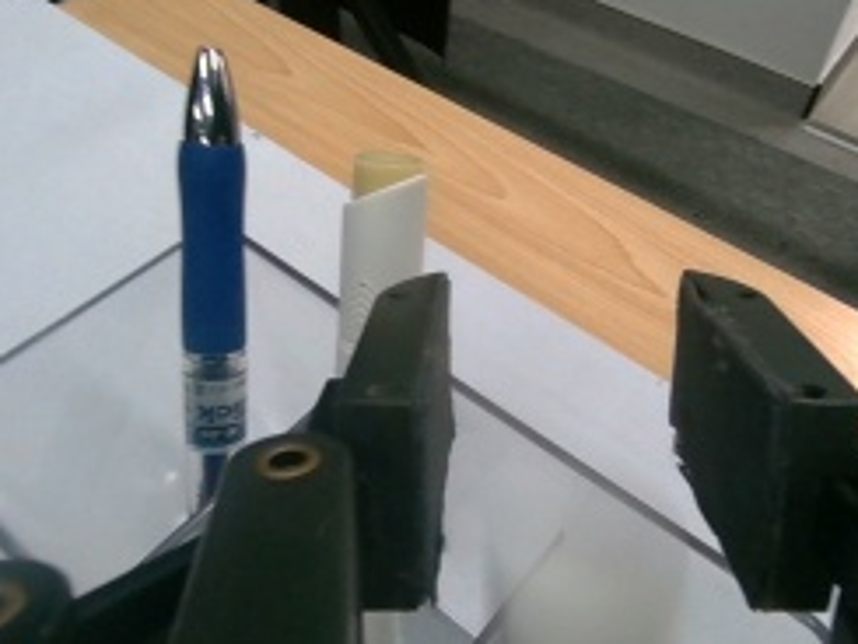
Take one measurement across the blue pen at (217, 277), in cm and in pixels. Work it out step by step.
Actual span ≈ 1.0 cm
Opposite edges: (185, 278), (244, 277)
Span in pixels = √((244 − 185)² + (278 − 277)²) = 59 px
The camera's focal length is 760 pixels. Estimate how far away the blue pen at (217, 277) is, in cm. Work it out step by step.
Distance from the camera = focal length × actual span / span in pixels = 760 × 1.0 / 59 = 12.9 cm
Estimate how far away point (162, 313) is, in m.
0.261
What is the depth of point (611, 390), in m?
0.255
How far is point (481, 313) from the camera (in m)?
0.273
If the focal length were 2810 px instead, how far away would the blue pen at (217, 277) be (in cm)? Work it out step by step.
Distance from the camera = focal length × actual span / span in pixels = 2810 × 1.0 / 59 = 47.6 cm
